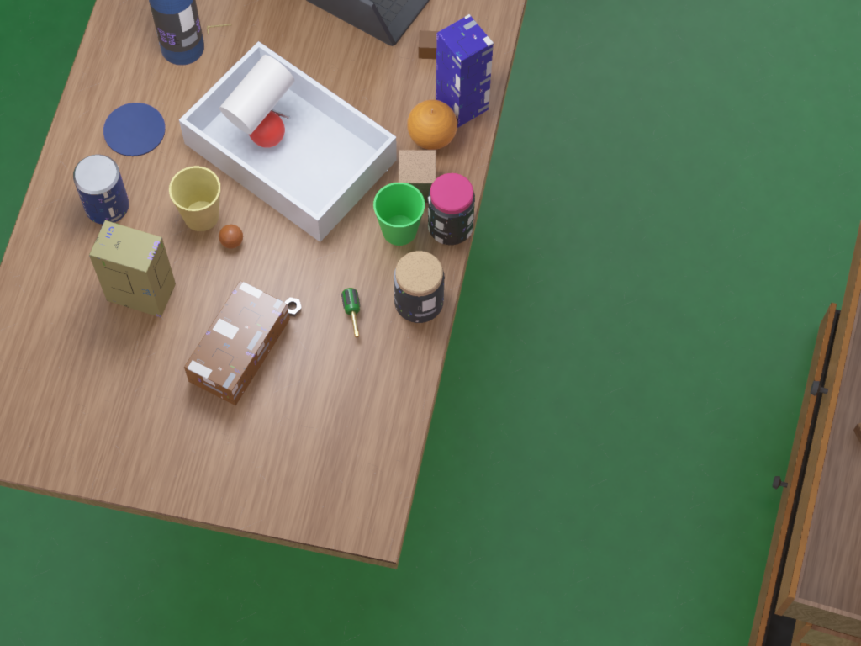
What's the range from the camera to the cup @ (197, 197)?
9.0 feet
What's the range from the camera to the block @ (427, 45)?
9.4 feet
What's the range from the camera to the point at (725, 82)?
12.6 feet
What's the range from the camera to the box @ (237, 342)?
8.5 feet
What's the range from the camera to the point at (658, 211)?
12.1 feet
What's the range from the camera to the point at (302, 58)?
9.5 feet
Estimate depth: the point at (478, 76).
8.9 feet
